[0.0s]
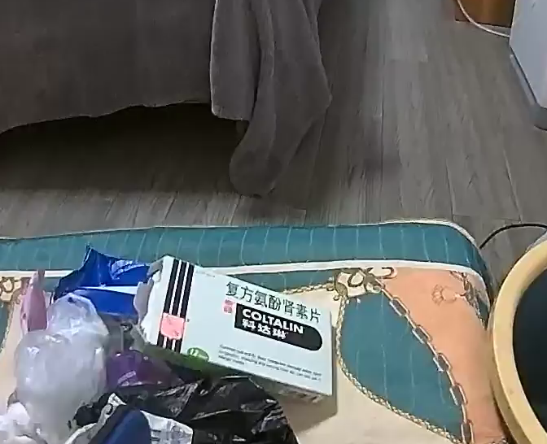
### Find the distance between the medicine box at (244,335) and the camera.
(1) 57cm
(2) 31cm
2

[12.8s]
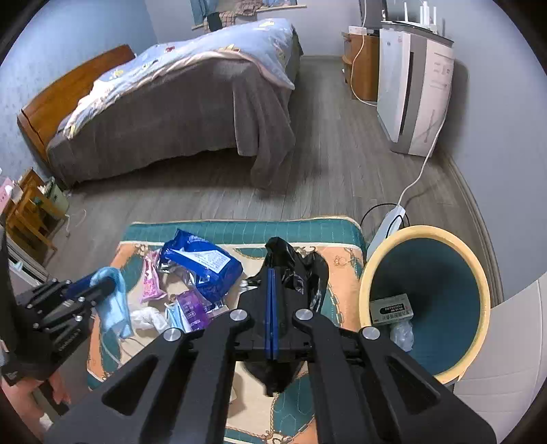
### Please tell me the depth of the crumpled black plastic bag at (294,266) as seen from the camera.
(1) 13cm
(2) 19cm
1

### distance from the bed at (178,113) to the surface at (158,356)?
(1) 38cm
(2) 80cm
2

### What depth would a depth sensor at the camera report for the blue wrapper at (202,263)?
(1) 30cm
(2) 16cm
1

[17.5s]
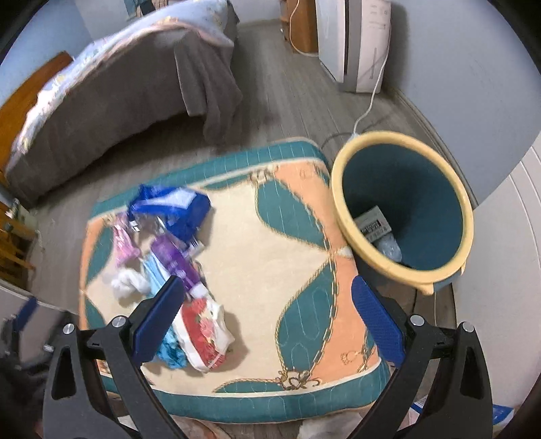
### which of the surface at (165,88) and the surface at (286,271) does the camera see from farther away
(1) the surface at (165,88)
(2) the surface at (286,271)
1

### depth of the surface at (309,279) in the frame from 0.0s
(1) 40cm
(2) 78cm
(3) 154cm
1

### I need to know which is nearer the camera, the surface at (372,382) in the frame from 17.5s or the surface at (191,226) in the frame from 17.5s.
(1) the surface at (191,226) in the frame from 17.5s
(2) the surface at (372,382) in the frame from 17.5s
2

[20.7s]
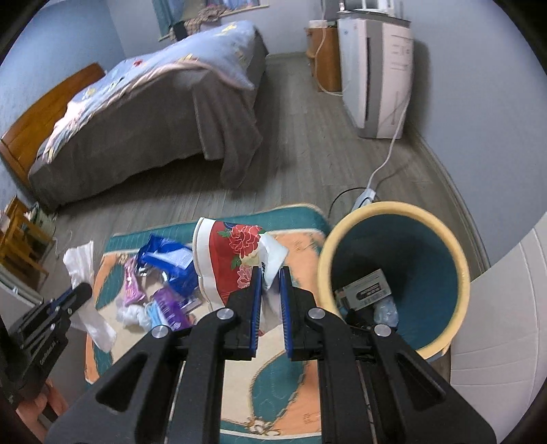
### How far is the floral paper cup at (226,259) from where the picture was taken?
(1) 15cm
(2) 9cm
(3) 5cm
1

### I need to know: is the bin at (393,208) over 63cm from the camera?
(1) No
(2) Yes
1

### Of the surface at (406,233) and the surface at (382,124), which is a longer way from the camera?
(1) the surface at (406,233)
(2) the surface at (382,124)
2

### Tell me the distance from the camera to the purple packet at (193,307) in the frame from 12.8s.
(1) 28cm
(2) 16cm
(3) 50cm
1

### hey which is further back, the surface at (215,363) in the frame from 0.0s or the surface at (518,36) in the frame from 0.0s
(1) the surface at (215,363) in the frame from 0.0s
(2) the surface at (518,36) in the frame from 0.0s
2

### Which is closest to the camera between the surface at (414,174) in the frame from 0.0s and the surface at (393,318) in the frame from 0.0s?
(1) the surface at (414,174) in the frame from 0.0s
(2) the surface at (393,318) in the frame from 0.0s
2

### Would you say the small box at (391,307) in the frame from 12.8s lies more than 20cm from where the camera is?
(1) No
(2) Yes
2

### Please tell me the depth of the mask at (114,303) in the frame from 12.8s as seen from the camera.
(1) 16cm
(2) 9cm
1

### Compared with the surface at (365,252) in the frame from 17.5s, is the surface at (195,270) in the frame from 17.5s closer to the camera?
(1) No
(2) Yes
1

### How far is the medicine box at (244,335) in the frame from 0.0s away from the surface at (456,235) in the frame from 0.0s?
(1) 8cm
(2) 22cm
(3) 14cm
2

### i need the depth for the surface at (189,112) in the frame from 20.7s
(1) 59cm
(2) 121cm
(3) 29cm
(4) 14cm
1

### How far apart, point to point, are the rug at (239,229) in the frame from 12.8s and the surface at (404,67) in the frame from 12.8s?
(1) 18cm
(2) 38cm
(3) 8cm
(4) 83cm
4

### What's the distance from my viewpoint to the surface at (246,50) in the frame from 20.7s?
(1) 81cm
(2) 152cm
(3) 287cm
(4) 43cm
1

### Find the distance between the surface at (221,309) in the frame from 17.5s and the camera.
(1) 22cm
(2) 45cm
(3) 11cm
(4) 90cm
1

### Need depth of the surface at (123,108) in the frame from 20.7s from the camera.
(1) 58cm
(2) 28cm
1

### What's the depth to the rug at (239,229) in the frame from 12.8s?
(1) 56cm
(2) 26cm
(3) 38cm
3

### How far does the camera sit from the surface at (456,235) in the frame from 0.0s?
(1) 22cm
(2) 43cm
2

